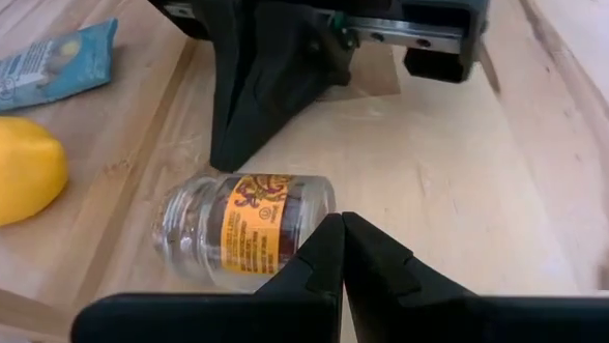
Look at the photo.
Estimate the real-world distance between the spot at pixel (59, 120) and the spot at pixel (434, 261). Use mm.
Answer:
approx 224 millimeters
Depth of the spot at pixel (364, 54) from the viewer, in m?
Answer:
Roughly 0.198 meters.
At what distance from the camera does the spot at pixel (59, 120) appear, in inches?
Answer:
It's 8.0 inches away.
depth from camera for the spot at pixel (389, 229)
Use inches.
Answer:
The camera is 4.9 inches from the spot at pixel (389, 229).
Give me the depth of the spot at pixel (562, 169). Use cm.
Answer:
Looks like 12.8 centimeters.
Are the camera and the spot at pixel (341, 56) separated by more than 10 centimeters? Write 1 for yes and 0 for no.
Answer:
1
